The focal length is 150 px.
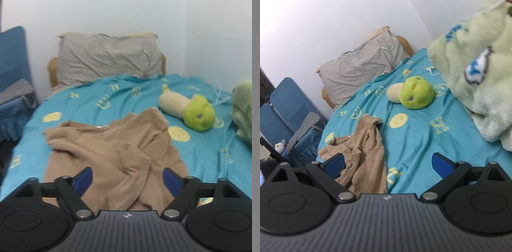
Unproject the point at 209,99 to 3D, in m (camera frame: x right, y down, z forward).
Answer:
(0.378, -0.128, 0.607)

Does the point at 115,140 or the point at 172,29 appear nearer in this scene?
the point at 115,140

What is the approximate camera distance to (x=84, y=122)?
428 millimetres

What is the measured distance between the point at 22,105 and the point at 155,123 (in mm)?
726

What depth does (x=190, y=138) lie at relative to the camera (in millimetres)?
363

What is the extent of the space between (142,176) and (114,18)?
1.072 m

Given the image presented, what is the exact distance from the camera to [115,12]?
849 mm

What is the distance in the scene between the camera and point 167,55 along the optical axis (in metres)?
1.101

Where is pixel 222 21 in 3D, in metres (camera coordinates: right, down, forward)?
(0.620, -0.701, 0.651)

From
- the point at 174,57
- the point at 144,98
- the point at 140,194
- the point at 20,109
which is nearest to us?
the point at 140,194

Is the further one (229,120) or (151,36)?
(151,36)

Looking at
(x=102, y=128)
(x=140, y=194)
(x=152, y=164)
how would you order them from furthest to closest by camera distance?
(x=102, y=128) → (x=152, y=164) → (x=140, y=194)

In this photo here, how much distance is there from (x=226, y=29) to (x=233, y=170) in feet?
2.993

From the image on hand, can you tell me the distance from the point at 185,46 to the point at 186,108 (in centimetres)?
101.0

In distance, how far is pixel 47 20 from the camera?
2.502 feet

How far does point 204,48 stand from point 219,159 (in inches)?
39.17

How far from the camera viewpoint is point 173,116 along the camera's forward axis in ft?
1.525

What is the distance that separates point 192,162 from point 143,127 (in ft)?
0.410

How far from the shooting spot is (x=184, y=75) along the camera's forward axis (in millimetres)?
1225

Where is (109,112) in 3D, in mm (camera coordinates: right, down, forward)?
(-50, -43, 469)

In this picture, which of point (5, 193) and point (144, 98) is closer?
point (5, 193)

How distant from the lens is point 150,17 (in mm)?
914

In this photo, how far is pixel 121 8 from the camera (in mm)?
841
